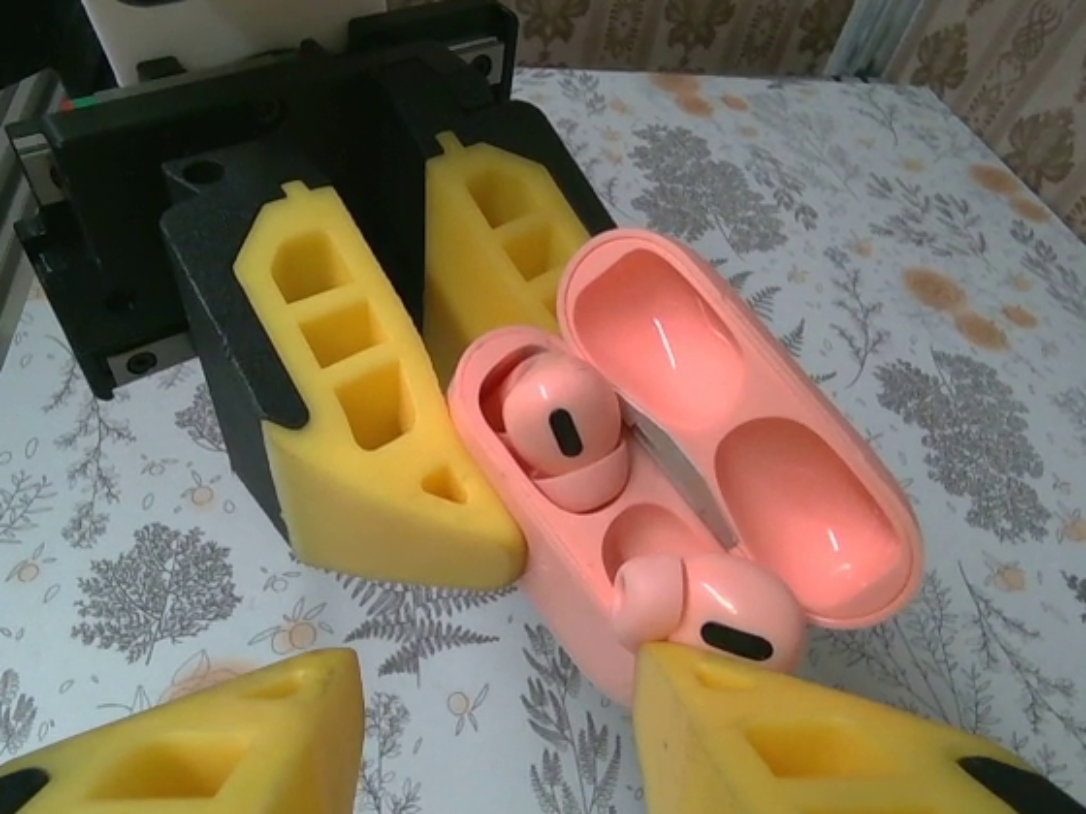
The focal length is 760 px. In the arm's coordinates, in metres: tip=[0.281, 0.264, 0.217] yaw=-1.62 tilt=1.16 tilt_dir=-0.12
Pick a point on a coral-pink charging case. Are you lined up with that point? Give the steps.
Coral-pink charging case: at (586, 510)
Spot straight below the gripper: below the image
Gap right in the image: about 0.011 m
Gap up in the image: about 0.021 m
Image right, in the arm's axes = (cos(yaw), sin(yaw)) = (cos(-1.62), sin(-1.62)) = (-0.049, -0.999)
Image up, in the arm's axes = (-sin(yaw), cos(yaw)) = (0.999, -0.049)
Move = gap right * image right + gap up * image up = 0.011 * (-0.049, -0.999) + 0.021 * (0.999, -0.049) = (0.020, -0.012) m
Goal = tip + move = (0.281, 0.264) + (0.020, -0.012) = (0.301, 0.252) m
Distance to move = sqrt(0.020^2 + (-0.012)^2) = 0.023 m
Lined up (within 0.02 m)? 0.023 >= 0.02, so no
